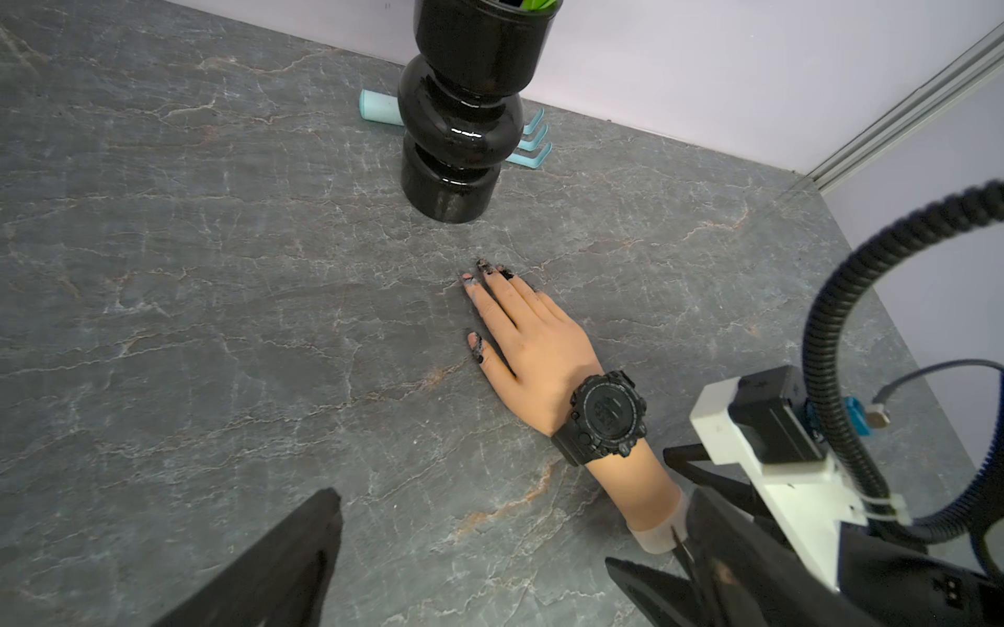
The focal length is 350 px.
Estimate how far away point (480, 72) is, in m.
0.230
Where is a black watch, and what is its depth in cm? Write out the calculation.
Pixel: (606, 415)
Endpoints: (566, 458), (634, 389)
Apparent span = sqrt((634 - 566)**2 + (458 - 389)**2) = 97 px
Real span ~ 6.8 cm
Depth = focal length * real span / apparent span = 350 * 6.8 / 97 = 24.5 cm
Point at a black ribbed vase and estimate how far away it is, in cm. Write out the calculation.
Pixel: (460, 126)
Endpoints: (398, 90), (523, 115)
Apparent span = sqrt((523 - 398)**2 + (115 - 90)**2) = 127 px
Real span ~ 10.0 cm
Depth = focal length * real span / apparent span = 350 * 10.0 / 127 = 27.6 cm
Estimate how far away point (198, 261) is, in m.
0.263
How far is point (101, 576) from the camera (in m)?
0.184
